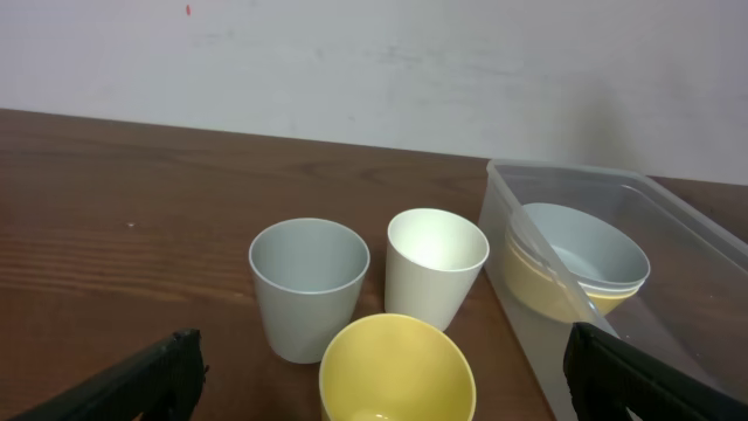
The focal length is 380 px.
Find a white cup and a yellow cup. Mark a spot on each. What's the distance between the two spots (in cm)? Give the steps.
White cup: pixel (437, 247), depth ≈ 32.2 cm
Yellow cup: pixel (395, 374), depth ≈ 22.6 cm
Difference across the image ≈ 7.8 cm
Depth difference = 32.2 - 22.6 = 9.6 cm
Total distance = √(difference across the image² + depth difference²) = √(7.8² + 9.6²) = 12.4 cm
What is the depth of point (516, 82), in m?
0.558
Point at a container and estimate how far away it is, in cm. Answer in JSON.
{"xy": [681, 321], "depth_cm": 34.4}
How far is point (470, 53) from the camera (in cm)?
53.2
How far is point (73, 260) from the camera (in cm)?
32.6
